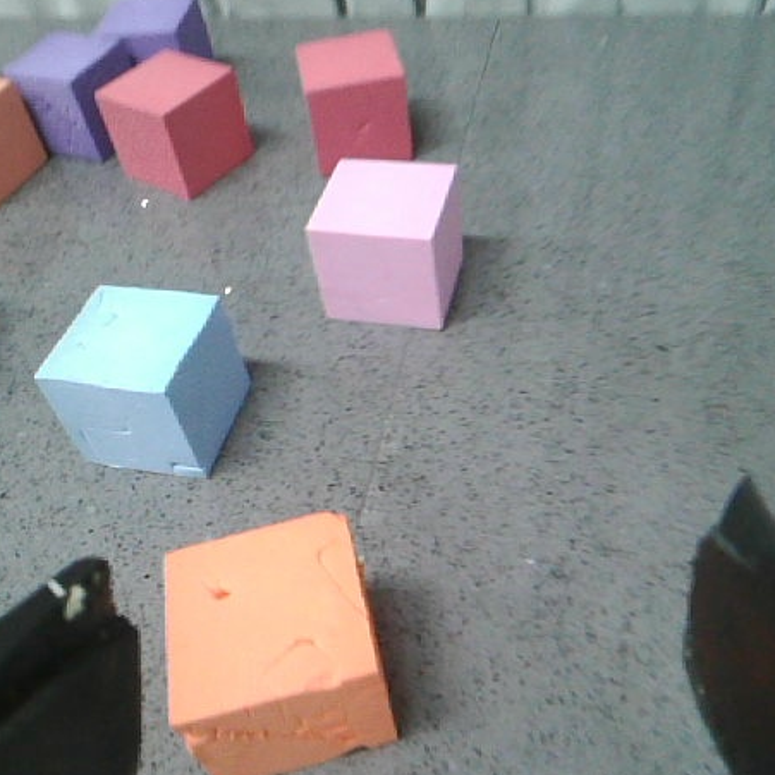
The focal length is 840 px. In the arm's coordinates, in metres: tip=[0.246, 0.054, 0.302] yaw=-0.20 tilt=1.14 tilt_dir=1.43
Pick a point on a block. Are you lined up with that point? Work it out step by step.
Block: pixel (277, 679)
Going straight down, the gripper lands: below the image
Offset right in the image ≈ -0.056 m
Offset up in the image ≈ 0.055 m
Image right, in the arm's axes = (cos(yaw), sin(yaw)) = (cos(-0.20), sin(-0.20)) = (0.980, -0.199)
Image up, in the arm's axes = (-sin(yaw), cos(yaw)) = (0.199, 0.980)
Move = offset right × image right + offset up × image up = -0.056 × (0.980, -0.199) + 0.055 × (0.199, 0.980) = (-0.044, 0.065) m
Goal = tip + move = (0.246, 0.054) + (-0.044, 0.065) = (0.202, 0.119) m
Distance to move = √((-0.044)² + 0.065²) = 0.078 m
Lined up (within 0.02 m)? 0.078 ≥ 0.02, so no
